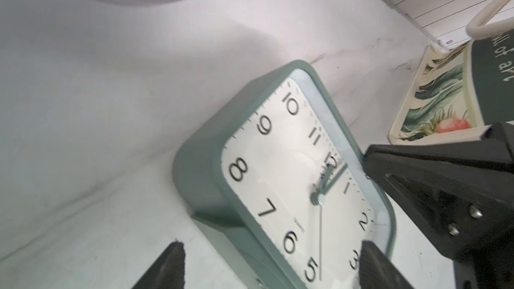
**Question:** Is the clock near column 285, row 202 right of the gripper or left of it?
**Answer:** Right

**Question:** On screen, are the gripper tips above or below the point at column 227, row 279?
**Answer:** Above

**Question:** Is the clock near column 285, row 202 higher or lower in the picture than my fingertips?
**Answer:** Higher

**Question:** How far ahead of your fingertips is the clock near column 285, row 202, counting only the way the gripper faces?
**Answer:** 1.6 inches

